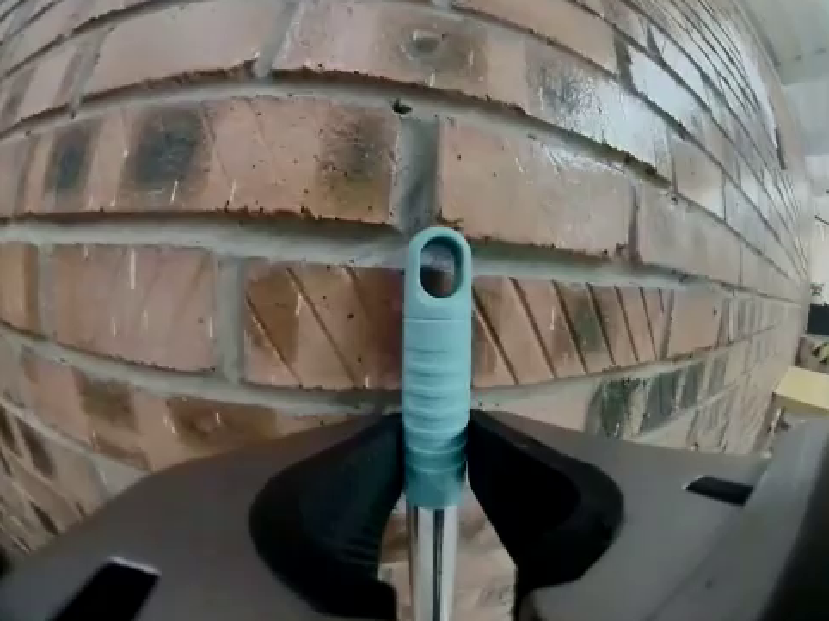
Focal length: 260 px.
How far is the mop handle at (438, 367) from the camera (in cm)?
9.7
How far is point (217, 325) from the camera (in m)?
0.08
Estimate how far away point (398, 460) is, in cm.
8.8
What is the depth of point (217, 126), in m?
0.07
